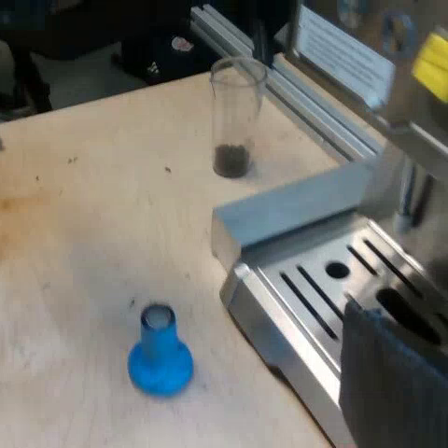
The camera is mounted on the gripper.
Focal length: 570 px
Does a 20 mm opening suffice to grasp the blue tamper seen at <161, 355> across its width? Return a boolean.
False
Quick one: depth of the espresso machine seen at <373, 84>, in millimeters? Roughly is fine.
267 mm.
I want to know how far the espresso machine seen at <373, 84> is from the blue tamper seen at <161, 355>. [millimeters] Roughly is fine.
231 mm.
